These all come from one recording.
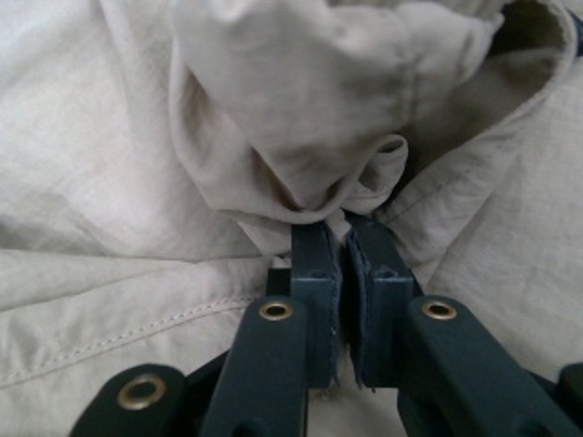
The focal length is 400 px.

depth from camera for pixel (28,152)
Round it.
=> 14 centimetres.
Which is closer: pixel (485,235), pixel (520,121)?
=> Pixel (520,121).
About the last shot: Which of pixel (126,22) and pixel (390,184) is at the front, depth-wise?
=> Pixel (390,184).
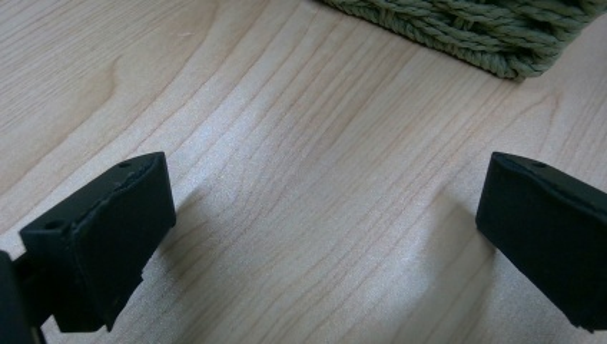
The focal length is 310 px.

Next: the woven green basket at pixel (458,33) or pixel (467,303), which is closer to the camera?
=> Pixel (467,303).
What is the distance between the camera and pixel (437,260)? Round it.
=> 9 centimetres.
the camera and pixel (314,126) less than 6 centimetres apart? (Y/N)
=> N.
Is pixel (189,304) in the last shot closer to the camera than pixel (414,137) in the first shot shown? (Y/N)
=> Y.
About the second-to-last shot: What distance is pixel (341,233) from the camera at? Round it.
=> 10 centimetres.
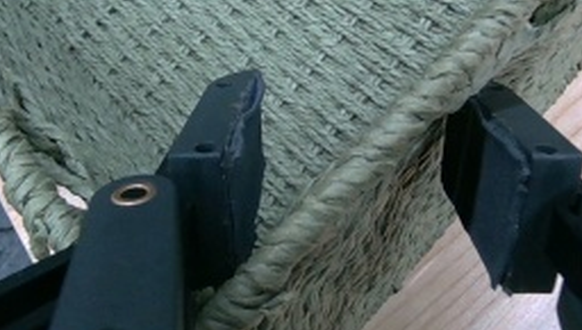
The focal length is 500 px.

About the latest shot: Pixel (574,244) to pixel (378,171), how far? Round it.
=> 3 centimetres.
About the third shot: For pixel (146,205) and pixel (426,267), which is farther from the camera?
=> Pixel (426,267).
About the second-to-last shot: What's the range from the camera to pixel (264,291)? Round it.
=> 9 centimetres.
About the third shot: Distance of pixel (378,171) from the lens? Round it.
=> 9 centimetres.
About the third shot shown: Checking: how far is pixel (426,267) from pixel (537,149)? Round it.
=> 11 centimetres.
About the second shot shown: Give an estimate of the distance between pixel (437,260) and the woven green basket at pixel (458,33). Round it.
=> 8 centimetres.
